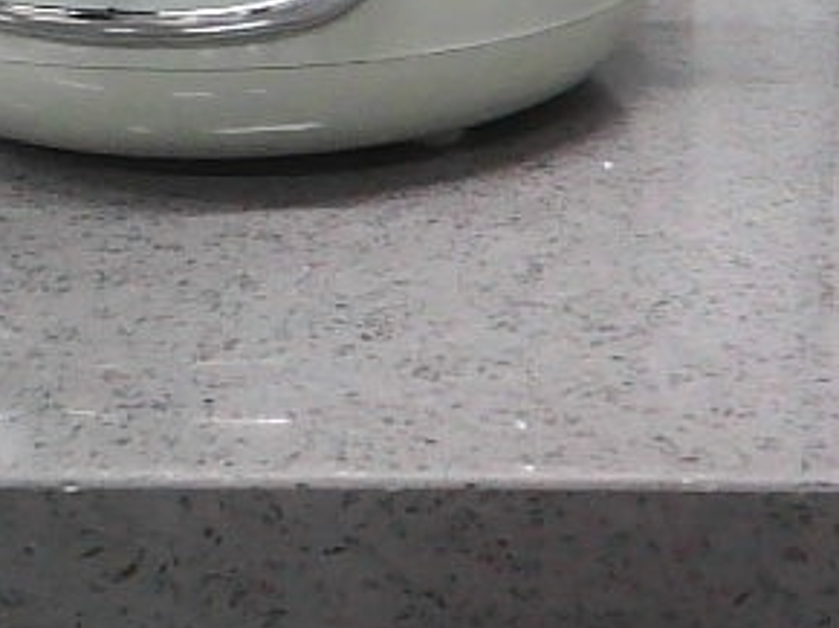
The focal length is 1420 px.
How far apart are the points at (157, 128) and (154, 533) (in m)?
0.127
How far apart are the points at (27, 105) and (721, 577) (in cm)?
20.9
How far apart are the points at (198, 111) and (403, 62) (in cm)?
5.1
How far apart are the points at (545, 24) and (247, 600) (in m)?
0.179
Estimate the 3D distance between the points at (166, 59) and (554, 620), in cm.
16.7
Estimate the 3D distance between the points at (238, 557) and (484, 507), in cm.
4.6
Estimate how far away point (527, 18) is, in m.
0.371
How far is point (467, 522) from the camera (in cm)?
25.4
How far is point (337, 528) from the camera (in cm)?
25.4
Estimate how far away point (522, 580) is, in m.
0.259
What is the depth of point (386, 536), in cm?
25.5
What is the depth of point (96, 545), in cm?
25.6
